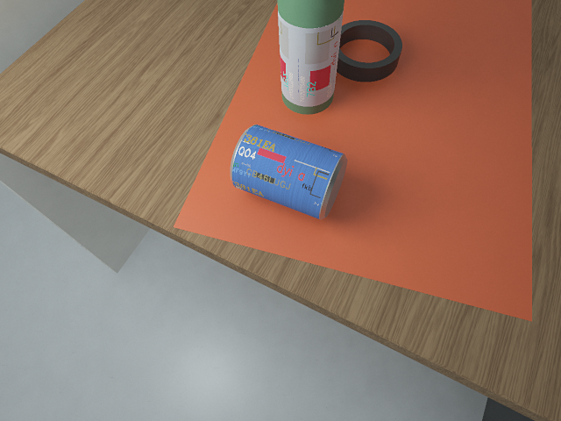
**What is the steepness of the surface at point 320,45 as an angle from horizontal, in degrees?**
90

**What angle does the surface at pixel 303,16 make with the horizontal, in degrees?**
90

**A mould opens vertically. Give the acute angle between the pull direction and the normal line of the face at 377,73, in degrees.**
90

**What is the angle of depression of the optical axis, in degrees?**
62

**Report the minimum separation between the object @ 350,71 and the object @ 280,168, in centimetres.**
15.7

